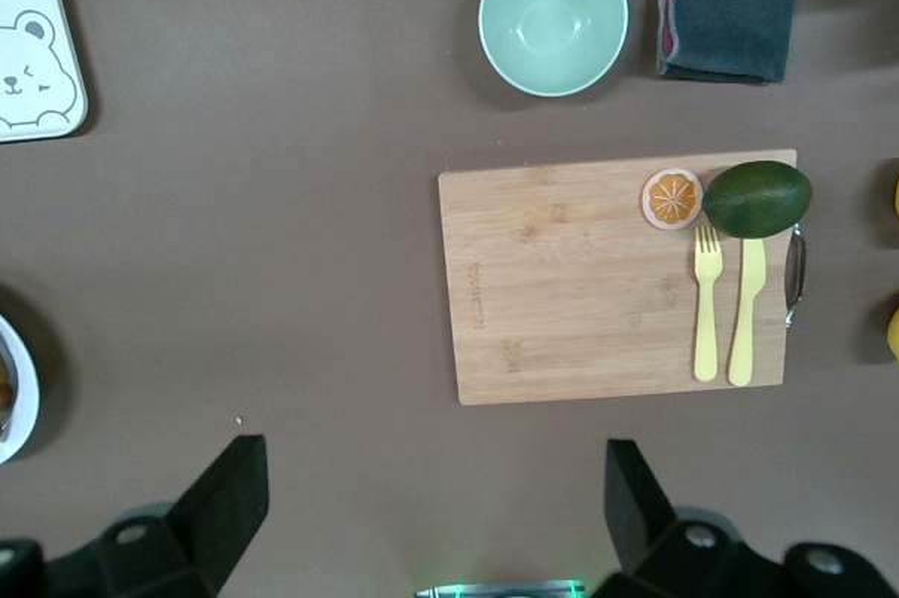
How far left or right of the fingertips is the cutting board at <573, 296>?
4.2 in right

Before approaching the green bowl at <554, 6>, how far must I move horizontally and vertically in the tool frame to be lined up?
3.1 in right; 8.8 in up

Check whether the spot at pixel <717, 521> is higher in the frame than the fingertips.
no

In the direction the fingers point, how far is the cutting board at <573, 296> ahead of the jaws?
15.5 in

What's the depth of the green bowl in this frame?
19.4 in

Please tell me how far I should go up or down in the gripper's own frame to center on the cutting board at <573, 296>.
1.5 in down

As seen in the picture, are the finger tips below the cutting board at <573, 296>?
yes

